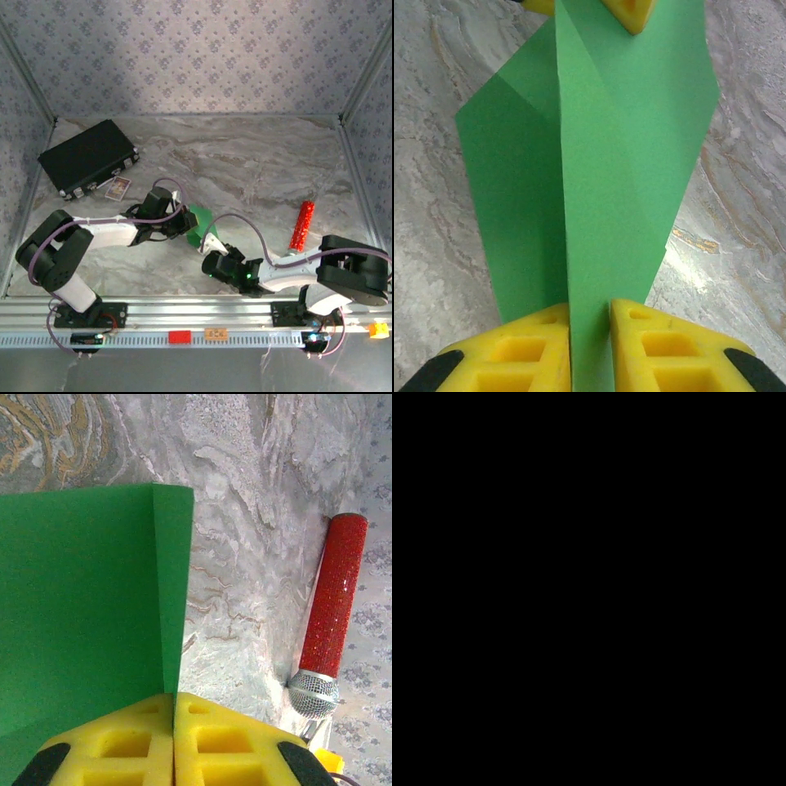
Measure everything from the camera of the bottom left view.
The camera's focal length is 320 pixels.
Where does the red microphone seen at x=331, y=606 sit, left or right, with respect to the gripper?
[1] left
[2] right
[2] right
Along the line the hand is pointing, how far ahead of the fingertips does the red microphone seen at x=331, y=606 lie?
[1] 34.6 cm
[2] 16.0 cm
[3] 23.5 cm
[3] 23.5 cm
